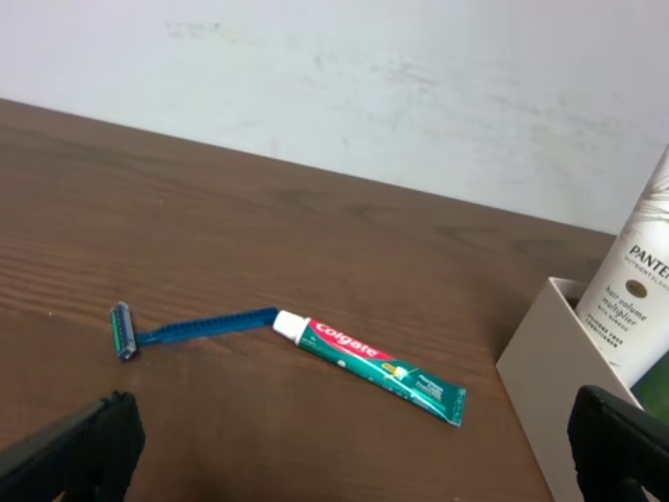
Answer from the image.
Compute the norm of the vector from the pale wall at (312, 70) to point (452, 268). 29.0 cm
Work out how far the pale wall at (312, 70) is from the camera's viewpoint. 54.9 cm
Depth estimate for point (495, 460), please. 28.9 cm
I'm trying to tell which is farther from the camera, point (135, 353) or point (606, 102). point (606, 102)
Point (319, 186) — depth? 57.0 cm
How far does the camera sit from point (20, 159)? 47.1 cm
For this image, determine the depth of point (452, 268). 47.8 cm
